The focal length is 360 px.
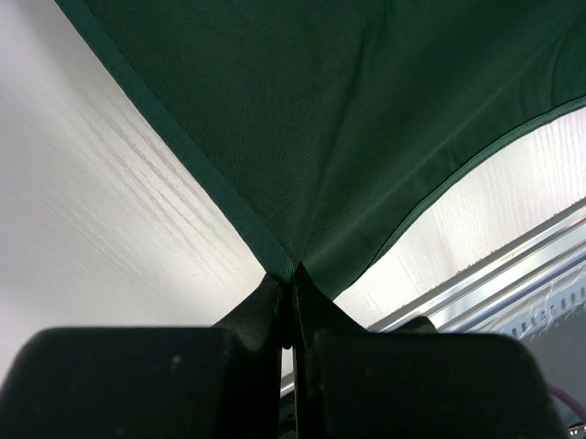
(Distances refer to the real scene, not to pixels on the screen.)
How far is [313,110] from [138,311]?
0.171 meters

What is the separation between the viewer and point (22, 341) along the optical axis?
0.227 meters

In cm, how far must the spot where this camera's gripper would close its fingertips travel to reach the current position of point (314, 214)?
7.9

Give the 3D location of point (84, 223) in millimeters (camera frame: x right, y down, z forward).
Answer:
(-117, 1, 200)

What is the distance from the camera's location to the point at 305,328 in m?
0.077

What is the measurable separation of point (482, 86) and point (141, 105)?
0.658 feet

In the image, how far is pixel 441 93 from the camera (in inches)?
8.51

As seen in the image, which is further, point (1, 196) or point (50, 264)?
point (50, 264)

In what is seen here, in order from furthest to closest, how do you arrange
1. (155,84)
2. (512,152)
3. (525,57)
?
(512,152) > (525,57) > (155,84)

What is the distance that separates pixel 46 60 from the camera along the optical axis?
0.160m

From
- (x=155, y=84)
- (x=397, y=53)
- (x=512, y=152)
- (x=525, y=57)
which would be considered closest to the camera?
(x=155, y=84)

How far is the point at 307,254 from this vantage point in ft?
0.766

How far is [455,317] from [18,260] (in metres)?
0.336

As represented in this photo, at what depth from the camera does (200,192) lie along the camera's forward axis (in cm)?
20.8

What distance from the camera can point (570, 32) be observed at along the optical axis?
8.62 inches

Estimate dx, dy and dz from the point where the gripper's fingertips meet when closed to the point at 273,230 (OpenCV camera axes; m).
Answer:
(-0.009, -0.013, 0.064)

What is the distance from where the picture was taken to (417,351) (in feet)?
0.107

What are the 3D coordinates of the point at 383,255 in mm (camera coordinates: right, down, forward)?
(66, 25, 268)

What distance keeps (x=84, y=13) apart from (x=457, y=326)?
0.358 metres

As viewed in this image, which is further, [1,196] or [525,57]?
[525,57]

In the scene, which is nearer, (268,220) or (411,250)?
(268,220)

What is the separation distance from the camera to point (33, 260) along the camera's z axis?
0.203 m

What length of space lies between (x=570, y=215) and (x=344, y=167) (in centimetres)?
22.1

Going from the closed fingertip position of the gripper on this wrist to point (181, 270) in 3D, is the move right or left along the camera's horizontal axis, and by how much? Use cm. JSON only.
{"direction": "left", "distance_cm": 6.9}

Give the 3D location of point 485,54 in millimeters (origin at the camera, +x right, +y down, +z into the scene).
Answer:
(114, -100, 212)

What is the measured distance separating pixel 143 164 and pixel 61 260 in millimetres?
77

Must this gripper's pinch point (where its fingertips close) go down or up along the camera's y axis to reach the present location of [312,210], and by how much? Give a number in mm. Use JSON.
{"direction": "up", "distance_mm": 25}
